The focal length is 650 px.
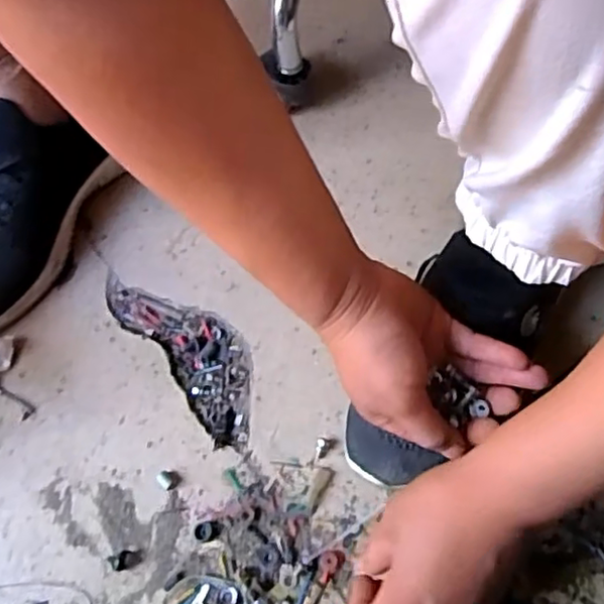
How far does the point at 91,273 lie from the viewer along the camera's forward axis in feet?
1.801

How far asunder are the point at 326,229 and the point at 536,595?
0.881ft

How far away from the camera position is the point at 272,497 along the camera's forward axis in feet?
1.479

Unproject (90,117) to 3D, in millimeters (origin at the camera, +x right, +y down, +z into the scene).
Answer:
(-81, -73, 268)

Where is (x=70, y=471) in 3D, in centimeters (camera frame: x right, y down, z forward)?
(-15.4, 11.4, 47.9)

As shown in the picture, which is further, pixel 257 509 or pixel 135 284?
pixel 135 284

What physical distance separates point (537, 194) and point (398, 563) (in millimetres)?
216

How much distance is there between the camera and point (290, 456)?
1.516 feet

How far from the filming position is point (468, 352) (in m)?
0.386

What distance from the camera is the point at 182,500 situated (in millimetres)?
460

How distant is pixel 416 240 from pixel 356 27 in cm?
24.4

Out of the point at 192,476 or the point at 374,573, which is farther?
the point at 192,476

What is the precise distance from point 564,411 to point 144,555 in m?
0.291

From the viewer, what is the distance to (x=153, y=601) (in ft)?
1.426

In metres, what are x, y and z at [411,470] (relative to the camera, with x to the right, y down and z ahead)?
(0.071, 0.106, 0.411)

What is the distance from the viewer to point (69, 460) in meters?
0.483

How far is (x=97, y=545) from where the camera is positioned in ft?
1.491

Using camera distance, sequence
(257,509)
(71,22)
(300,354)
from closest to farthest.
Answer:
(71,22)
(257,509)
(300,354)

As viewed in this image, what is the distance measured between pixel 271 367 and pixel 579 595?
0.256 m

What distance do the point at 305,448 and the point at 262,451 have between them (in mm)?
29

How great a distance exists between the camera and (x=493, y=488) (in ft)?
1.019

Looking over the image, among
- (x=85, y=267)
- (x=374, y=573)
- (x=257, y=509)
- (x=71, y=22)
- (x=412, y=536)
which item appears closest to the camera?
(x=71, y=22)

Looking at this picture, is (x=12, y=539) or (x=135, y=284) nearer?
(x=12, y=539)
